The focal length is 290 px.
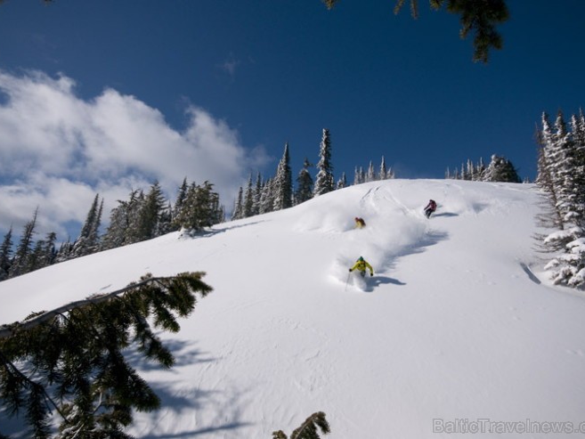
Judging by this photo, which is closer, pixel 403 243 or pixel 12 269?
pixel 403 243

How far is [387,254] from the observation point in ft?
57.5

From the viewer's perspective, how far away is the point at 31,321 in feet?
5.43

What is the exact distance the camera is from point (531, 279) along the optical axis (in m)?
14.0

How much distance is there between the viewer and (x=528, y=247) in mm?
17302

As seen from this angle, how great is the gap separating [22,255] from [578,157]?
9242 centimetres

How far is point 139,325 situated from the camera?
7.32ft

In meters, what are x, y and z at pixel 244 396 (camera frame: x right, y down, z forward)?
(-1.18, 4.41, 7.23)

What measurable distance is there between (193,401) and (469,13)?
909 cm

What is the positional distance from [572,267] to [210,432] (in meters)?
16.9

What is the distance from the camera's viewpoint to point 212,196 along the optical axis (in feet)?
104

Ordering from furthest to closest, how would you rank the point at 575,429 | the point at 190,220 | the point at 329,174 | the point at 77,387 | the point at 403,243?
1. the point at 329,174
2. the point at 190,220
3. the point at 403,243
4. the point at 575,429
5. the point at 77,387

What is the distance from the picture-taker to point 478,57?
3.67 metres

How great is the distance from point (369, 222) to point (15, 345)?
76.9ft

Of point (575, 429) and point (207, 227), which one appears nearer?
point (575, 429)

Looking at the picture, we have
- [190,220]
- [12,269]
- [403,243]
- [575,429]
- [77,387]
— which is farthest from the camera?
[12,269]

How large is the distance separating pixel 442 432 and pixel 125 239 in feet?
183

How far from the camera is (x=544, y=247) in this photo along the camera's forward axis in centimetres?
1545

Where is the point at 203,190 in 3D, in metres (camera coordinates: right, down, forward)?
(-9.39, -3.12, 30.99)

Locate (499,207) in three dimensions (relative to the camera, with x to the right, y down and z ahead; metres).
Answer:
(17.82, -0.99, 24.06)

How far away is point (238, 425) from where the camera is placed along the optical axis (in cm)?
643

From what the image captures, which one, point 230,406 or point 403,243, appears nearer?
point 230,406

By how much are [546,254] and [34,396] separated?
2229 centimetres
